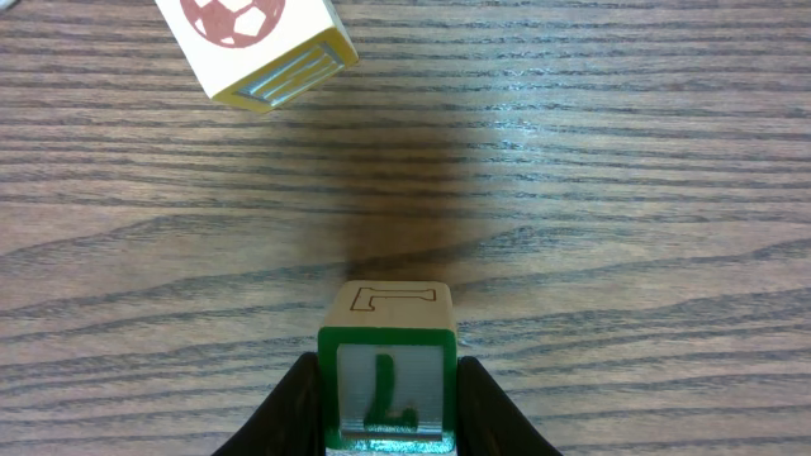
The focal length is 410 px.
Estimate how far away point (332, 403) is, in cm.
8.3
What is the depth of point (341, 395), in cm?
8.2
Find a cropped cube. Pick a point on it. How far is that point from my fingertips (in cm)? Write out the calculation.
Where the fingertips would meet: pixel (400, 377), depth ~ 9.5 cm
Cropped cube: pixel (387, 335), depth ~ 8.2 cm
Ahead = object depth - fingertip depth = 8.2 - 9.5 = -1.3 cm
Right of the fingertips ~ -0.3 cm
Down from the fingertips ~ -1.3 cm
Straight-line distance = sqrt(ahead**2 + right**2 + down**2) = sqrt((-1.3)**2 + (-0.3)**2 + (-1.3)**2) = 1.9 cm
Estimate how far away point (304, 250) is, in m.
0.117
